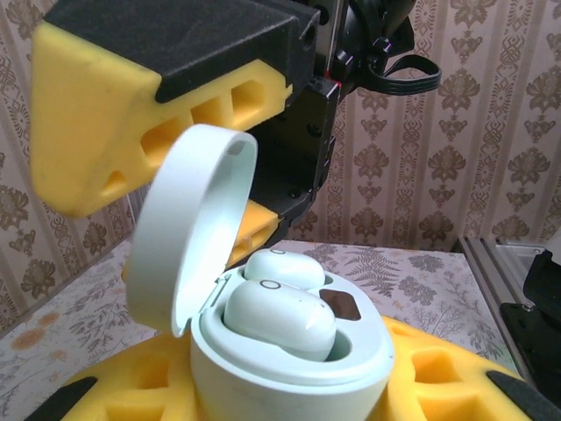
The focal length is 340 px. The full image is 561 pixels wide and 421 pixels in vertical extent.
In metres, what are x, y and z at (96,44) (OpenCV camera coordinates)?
(-0.038, -0.034, 0.068)

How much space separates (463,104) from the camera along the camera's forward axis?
0.601 metres

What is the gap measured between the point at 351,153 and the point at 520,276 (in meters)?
0.366

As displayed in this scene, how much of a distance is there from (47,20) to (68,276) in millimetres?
711

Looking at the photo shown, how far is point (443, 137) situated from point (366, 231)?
245 mm

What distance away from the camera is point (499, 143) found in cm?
61.4

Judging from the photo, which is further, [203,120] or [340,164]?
[340,164]

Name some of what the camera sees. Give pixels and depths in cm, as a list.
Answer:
- raised lid (188, 227): 5.0 cm
- open mint case (290, 360): 5.2 cm

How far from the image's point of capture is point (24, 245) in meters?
0.564

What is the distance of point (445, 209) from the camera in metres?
0.685

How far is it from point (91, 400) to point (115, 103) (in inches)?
2.06

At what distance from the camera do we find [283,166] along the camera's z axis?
6.03 inches

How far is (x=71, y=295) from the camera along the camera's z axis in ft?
1.912

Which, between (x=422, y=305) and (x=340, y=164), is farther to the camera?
(x=340, y=164)

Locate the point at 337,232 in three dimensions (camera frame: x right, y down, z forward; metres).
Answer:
(0.121, 0.049, 0.762)

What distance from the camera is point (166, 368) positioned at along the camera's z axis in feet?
0.213

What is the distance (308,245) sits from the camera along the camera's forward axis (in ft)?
2.296

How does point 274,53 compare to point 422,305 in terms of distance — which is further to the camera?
point 422,305
